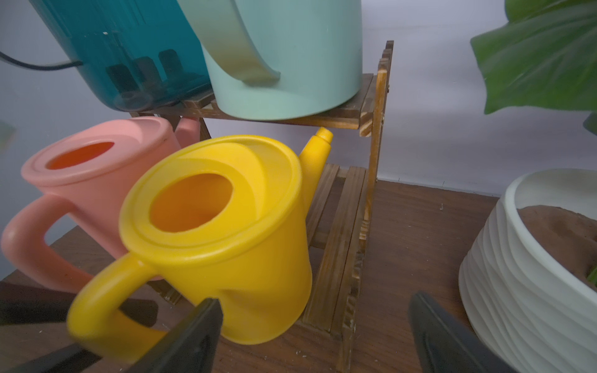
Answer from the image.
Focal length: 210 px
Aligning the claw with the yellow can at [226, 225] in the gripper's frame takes 0.039 metres left and 0.027 metres up.
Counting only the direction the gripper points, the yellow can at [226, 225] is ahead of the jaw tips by 0.021 metres.
